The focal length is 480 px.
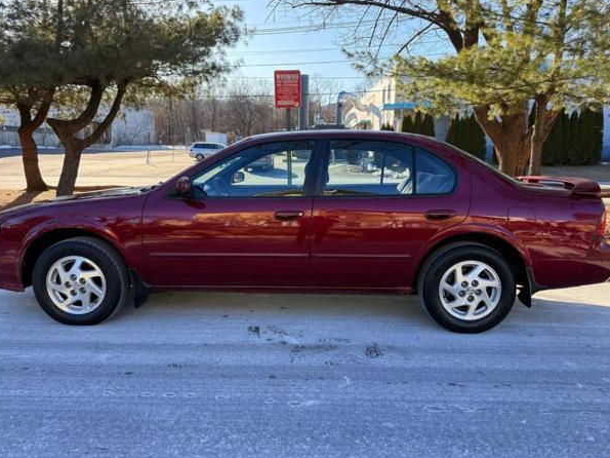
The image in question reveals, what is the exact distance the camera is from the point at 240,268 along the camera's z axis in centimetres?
404

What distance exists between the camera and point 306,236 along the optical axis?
393 centimetres

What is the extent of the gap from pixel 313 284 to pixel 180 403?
1529 millimetres

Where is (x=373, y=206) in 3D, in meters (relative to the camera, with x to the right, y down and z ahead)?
(0.56, -0.18, 3.91)

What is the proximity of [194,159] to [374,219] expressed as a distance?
44.9 metres

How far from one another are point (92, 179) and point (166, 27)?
15.5 metres

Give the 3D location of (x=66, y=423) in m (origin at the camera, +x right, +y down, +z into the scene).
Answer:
(-1.35, 1.10, 2.73)

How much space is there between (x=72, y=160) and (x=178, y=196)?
917cm

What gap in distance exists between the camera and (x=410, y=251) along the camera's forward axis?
3920 mm

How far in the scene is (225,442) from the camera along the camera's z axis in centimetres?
257

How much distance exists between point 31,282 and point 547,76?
22.9 feet

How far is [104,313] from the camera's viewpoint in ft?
13.5

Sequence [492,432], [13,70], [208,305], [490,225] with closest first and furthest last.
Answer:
[492,432]
[490,225]
[208,305]
[13,70]

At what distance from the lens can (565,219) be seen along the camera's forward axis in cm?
386

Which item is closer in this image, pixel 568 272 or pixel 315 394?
pixel 315 394

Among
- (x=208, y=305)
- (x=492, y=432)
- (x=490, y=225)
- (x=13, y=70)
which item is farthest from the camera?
(x=13, y=70)

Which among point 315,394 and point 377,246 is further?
point 377,246

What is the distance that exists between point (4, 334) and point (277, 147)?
2752mm

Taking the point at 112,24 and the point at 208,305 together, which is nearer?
the point at 208,305

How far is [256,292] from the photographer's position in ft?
13.7

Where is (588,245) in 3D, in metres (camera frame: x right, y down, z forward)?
(2.29, 0.14, 3.90)

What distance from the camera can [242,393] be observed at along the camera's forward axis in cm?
307

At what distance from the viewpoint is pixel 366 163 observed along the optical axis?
13.4 feet
